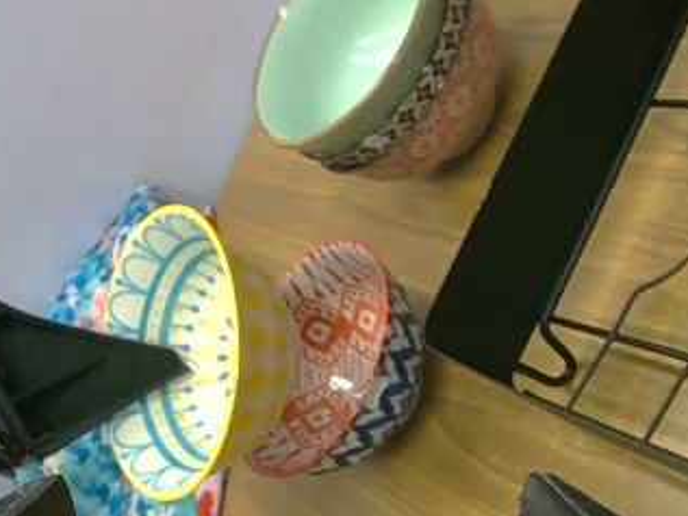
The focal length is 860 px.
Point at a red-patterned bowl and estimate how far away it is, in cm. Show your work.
Position in the image: (337, 282)
Edge pixels: (300, 474), (348, 240)
Size in the image = sqrt((348 - 300)^2 + (474 - 240)^2) = 239 px
Real size ≈ 11.2 cm
Distance = focal length * real size / size in the image = 860 * 11.2 / 239 = 40.3 cm
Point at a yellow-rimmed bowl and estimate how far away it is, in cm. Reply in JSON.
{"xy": [183, 293], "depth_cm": 39.5}
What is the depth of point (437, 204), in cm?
45.3
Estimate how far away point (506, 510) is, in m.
0.347
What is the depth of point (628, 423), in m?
0.315
